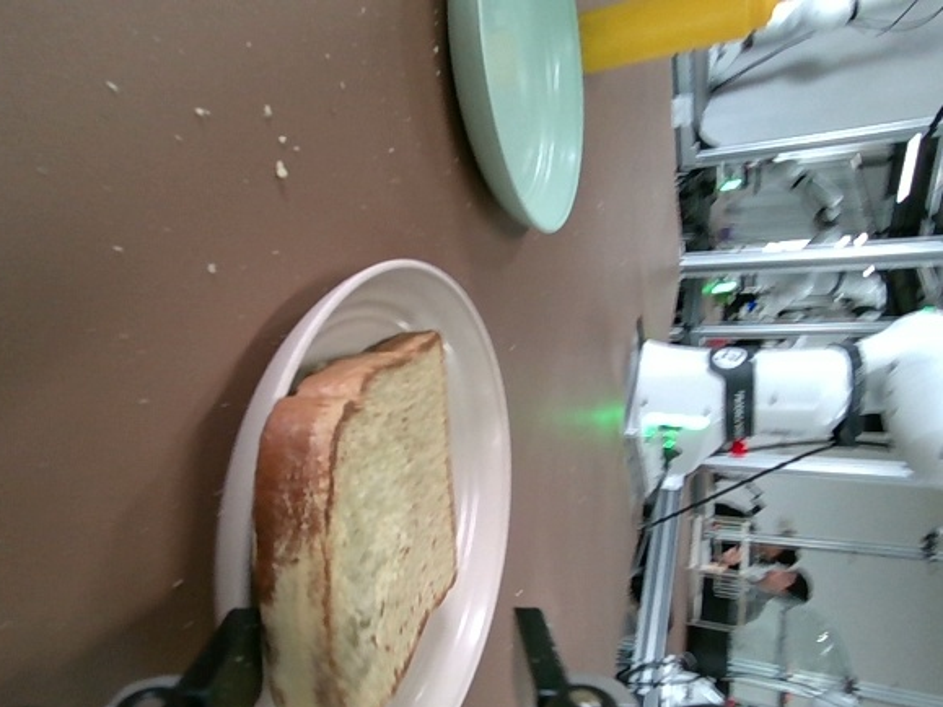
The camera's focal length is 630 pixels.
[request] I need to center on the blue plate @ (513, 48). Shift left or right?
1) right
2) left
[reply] 1
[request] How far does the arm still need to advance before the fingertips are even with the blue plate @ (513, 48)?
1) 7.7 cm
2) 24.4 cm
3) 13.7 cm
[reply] 2
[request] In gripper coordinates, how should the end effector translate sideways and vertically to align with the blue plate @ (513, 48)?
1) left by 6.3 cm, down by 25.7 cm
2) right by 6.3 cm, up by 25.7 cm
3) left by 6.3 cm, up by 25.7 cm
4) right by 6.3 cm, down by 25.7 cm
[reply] 2
